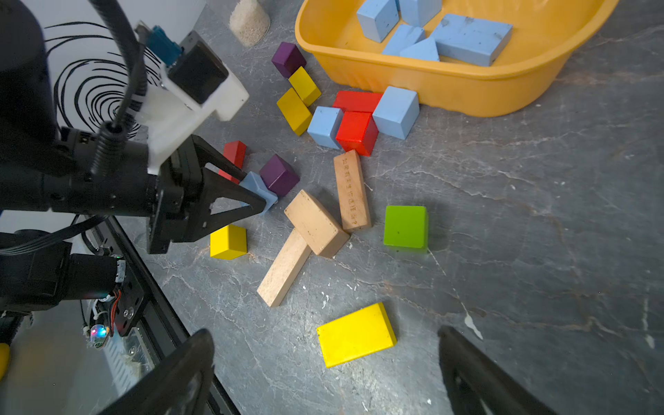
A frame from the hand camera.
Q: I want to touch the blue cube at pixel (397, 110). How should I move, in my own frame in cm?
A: right 6.3 cm, then up 6.7 cm, then forward 15.8 cm
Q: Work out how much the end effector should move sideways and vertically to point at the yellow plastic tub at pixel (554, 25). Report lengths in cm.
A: right 18.6 cm, then up 12.7 cm
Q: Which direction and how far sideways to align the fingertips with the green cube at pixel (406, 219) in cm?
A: right 6.1 cm
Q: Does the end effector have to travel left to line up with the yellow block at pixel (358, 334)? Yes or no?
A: no
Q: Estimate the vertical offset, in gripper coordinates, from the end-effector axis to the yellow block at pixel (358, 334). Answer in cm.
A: down 8.1 cm
